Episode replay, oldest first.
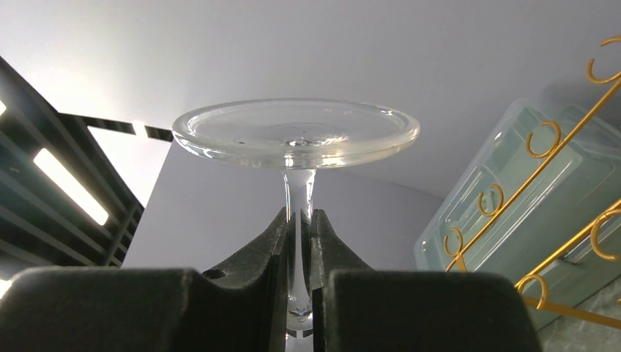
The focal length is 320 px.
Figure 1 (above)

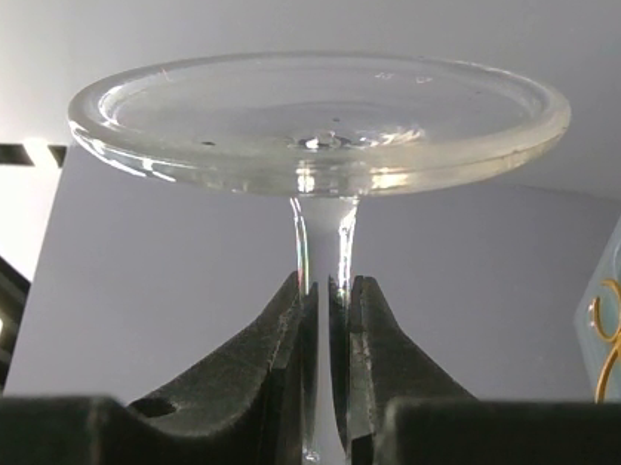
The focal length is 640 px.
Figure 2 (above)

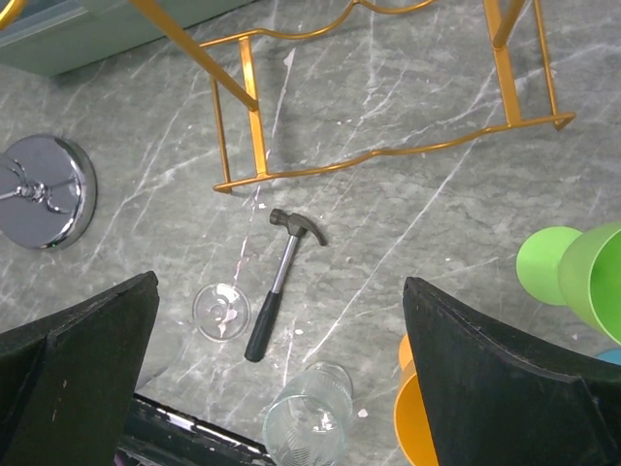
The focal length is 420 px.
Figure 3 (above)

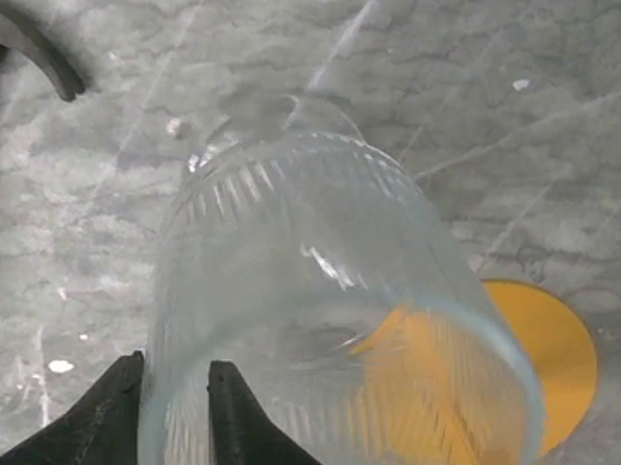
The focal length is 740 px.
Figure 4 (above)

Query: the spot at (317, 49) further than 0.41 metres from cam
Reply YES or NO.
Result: NO
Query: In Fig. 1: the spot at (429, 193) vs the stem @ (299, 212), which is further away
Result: spot at (429, 193)
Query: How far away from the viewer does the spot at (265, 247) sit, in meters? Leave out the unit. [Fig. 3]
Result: 0.46
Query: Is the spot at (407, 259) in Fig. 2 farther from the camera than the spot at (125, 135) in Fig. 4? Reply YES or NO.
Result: YES
